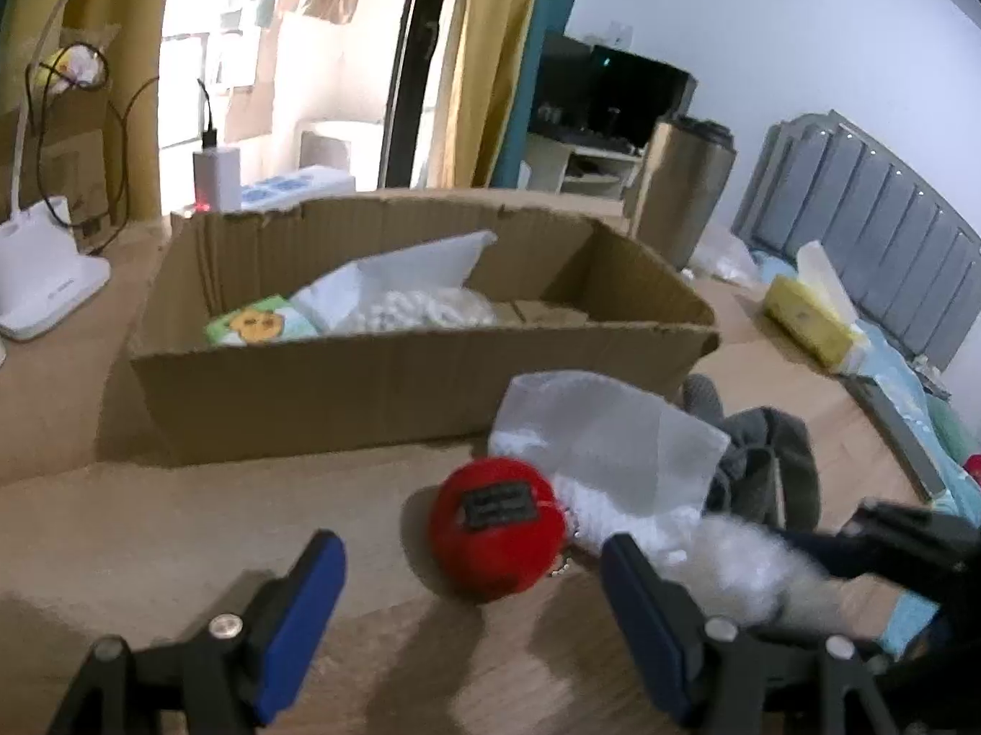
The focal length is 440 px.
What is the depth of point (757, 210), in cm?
155.3
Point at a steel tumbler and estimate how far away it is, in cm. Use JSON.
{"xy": [685, 177], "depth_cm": 33.1}
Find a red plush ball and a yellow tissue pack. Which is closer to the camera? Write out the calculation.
Red plush ball: at (498, 532), depth ≈ 14.2 cm
Yellow tissue pack: at (808, 314), depth ≈ 34.4 cm
Comparison: 14.2 < 34.4
Closer: red plush ball
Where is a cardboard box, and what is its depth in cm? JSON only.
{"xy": [401, 386], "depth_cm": 15.9}
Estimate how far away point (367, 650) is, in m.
0.13
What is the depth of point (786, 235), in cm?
154.2
